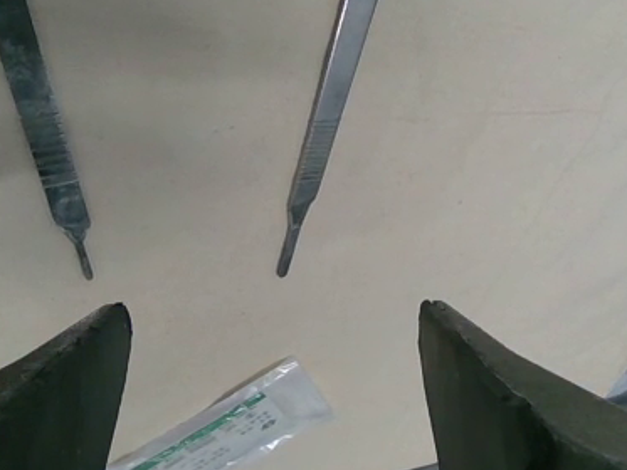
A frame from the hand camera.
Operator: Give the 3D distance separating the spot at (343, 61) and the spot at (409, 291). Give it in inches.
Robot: Approximately 5 inches
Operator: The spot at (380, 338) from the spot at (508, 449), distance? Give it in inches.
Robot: Approximately 8 inches
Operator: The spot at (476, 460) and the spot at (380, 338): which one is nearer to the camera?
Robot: The spot at (476, 460)
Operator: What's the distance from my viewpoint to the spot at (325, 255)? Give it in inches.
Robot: Approximately 10 inches
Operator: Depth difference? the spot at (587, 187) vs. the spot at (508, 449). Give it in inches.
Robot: Approximately 8 inches
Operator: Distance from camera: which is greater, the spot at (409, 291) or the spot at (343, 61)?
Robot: The spot at (409, 291)
